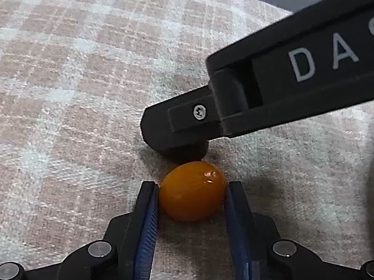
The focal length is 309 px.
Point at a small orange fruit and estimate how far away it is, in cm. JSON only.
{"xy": [193, 189], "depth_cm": 11.6}
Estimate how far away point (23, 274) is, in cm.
6.5
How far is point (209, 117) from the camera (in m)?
0.11
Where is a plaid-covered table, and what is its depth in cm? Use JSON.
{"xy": [7, 58], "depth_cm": 14.3}
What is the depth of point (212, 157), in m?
0.15
